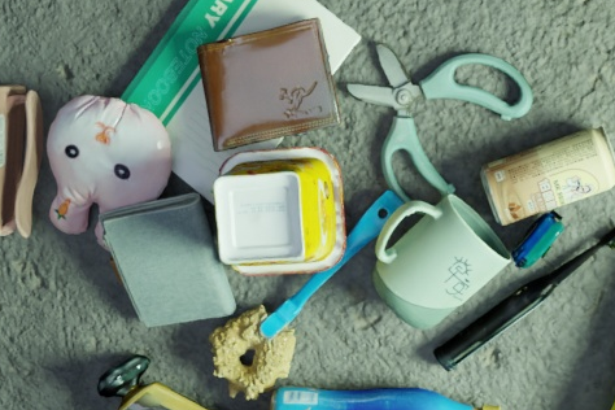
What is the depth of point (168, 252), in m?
1.12
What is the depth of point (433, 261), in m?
1.04
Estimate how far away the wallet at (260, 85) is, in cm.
108.9
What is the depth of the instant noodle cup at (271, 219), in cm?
105.5
